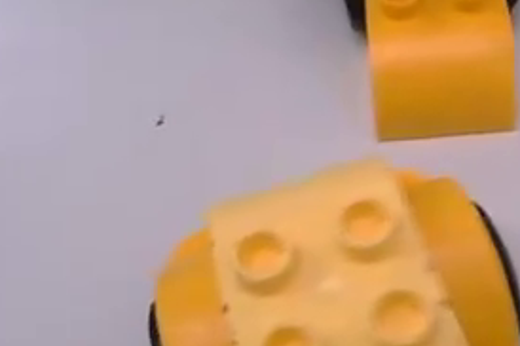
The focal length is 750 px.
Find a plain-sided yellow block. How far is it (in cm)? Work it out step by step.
Pixel: (439, 23)
Opposite edges: (369, 38), (511, 26)
Size in the image = sqrt((511 - 369)^2 + (38 - 26)^2) = 143 px
Physical size ≈ 3.2 cm
Depth = focal length * physical size / size in the image = 750 * 3.2 / 143 = 16.8 cm
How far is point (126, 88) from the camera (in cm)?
19.4
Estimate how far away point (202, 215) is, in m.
0.168
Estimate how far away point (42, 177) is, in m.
0.180
